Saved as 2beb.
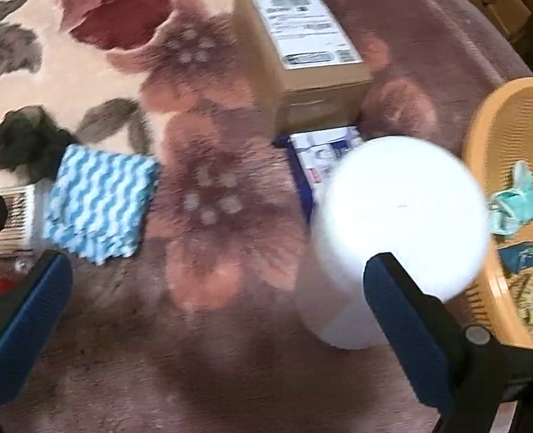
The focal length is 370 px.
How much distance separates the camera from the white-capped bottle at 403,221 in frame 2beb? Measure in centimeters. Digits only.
17.2
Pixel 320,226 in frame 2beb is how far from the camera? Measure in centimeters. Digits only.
18.4
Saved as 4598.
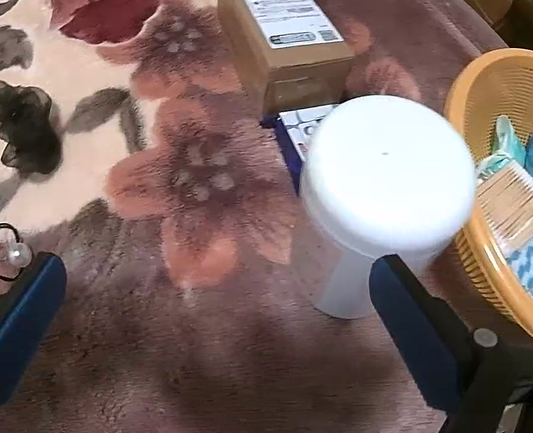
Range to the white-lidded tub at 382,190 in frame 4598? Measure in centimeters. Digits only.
17.2
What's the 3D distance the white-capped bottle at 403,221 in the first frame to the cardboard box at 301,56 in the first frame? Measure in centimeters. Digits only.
19.7
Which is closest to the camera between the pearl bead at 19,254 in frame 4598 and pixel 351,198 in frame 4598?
pixel 351,198 in frame 4598
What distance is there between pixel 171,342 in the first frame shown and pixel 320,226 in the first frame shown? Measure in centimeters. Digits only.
16.6
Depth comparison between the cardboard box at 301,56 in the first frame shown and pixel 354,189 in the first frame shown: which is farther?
cardboard box at 301,56 in the first frame shown
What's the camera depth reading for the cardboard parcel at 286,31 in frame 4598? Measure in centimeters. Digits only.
31.1
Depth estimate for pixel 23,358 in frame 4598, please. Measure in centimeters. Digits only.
7.5
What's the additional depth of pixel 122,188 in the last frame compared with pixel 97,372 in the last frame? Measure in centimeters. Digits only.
5.9
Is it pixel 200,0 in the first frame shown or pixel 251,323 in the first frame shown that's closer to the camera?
pixel 251,323 in the first frame shown
